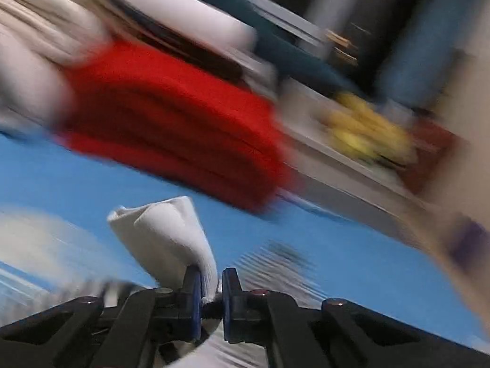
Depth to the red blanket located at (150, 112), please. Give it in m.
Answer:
0.692m
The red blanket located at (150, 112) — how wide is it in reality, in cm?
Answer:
25.2cm
